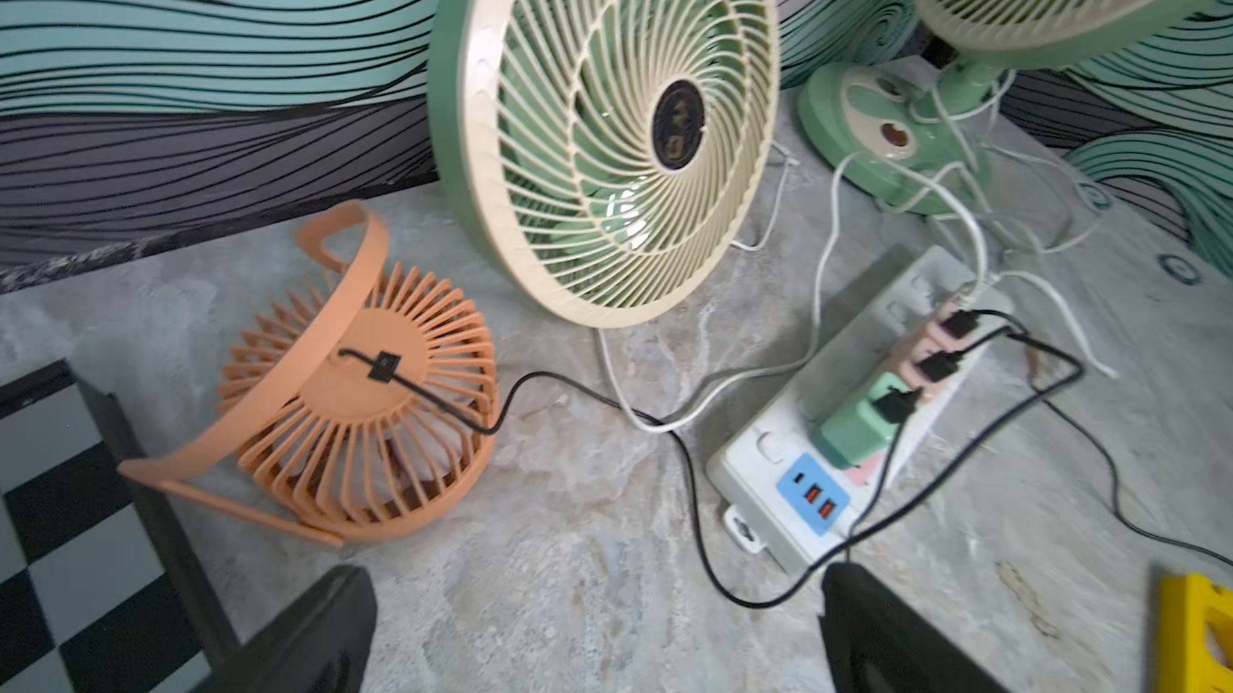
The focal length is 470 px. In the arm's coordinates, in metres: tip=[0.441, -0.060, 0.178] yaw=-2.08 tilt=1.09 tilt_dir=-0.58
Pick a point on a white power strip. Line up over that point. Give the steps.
White power strip: pixel (772, 448)
Where the gripper would land: (554, 640)
Gap right in the image ≈ 0.122 m
Gap up in the image ≈ 0.087 m
Image right, in the arm's axes = (cos(yaw), sin(yaw)) = (cos(-2.08), sin(-2.08)) = (-0.487, -0.873)
Image up, in the arm's axes = (-sin(yaw), cos(yaw)) = (0.873, -0.487)
Move = gap right * image right + gap up * image up = 0.122 * (-0.487, -0.873) + 0.087 * (0.873, -0.487) = (0.017, -0.149) m
Target = tip + move = (0.441, -0.060) + (0.017, -0.149) = (0.458, -0.209) m
Distance to move = sqrt(0.017^2 + (-0.149)^2) = 0.150 m
Lined up already (within 0.02 m)? 0.150 >= 0.02, so no
